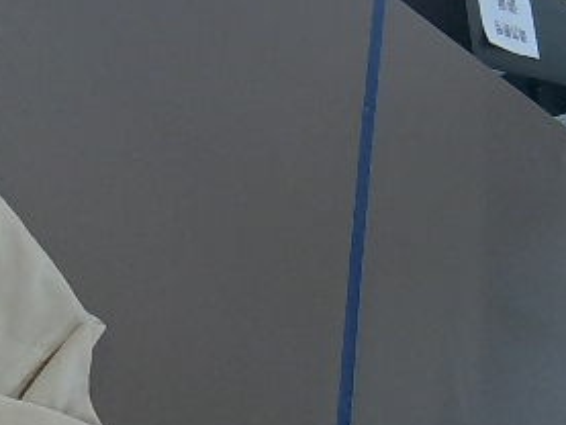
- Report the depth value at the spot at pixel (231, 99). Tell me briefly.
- Estimated at 472 millimetres.
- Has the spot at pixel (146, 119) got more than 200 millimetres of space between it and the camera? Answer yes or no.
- Yes.
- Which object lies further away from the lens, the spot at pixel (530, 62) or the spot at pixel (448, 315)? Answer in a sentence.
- The spot at pixel (530, 62) is the farther one.
